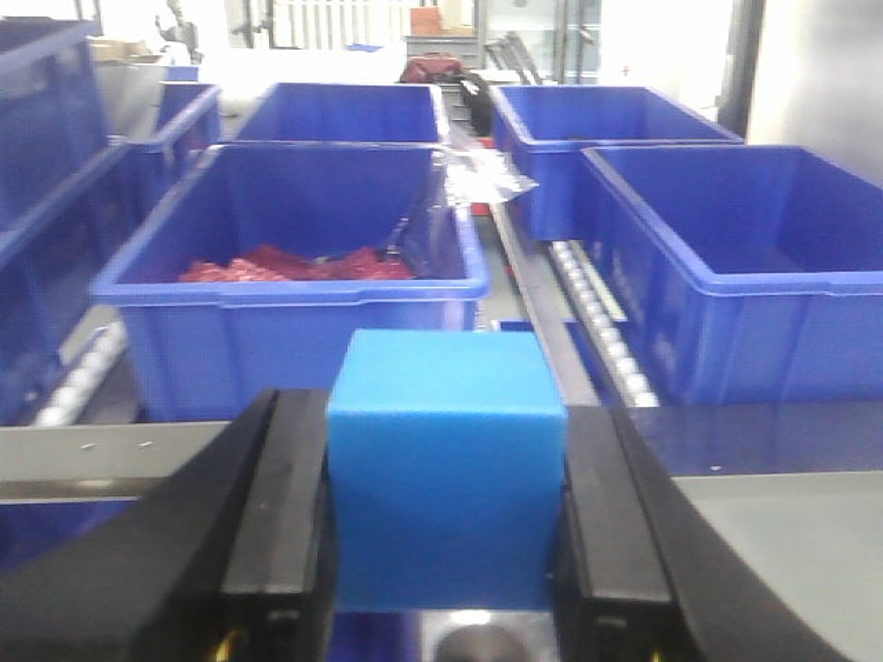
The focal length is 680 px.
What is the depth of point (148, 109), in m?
1.197
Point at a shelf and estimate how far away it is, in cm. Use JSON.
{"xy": [595, 317], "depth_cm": 90.6}
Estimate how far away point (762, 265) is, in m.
1.039
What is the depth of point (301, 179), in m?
1.031
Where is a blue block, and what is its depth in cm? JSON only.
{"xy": [444, 462], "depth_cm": 9.7}
